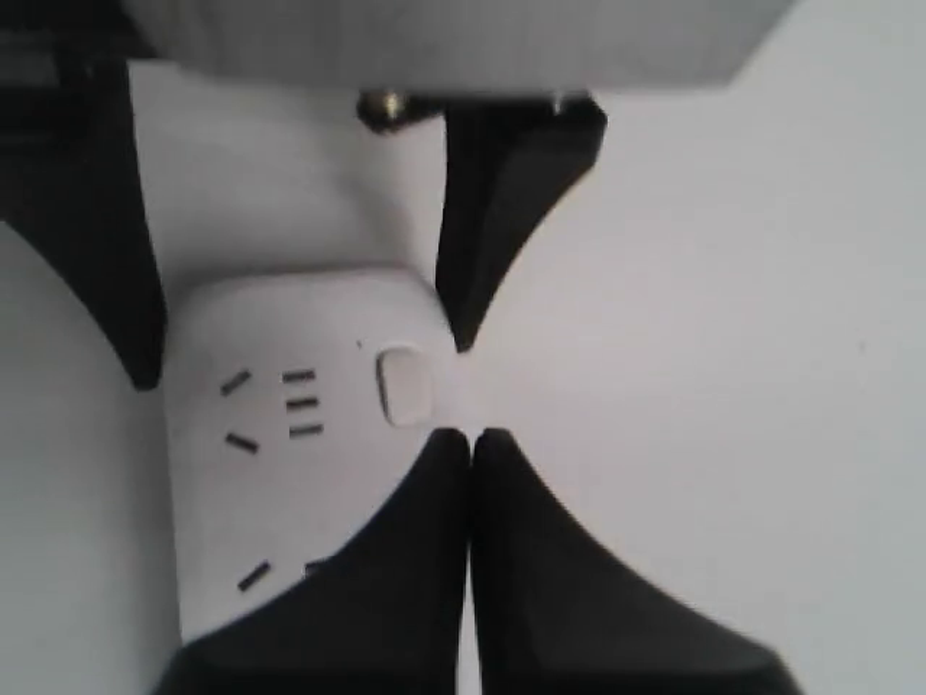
Tell me the gap between the fingertips and the end switch seen at x=407, y=382.
I estimate 6.2 cm.
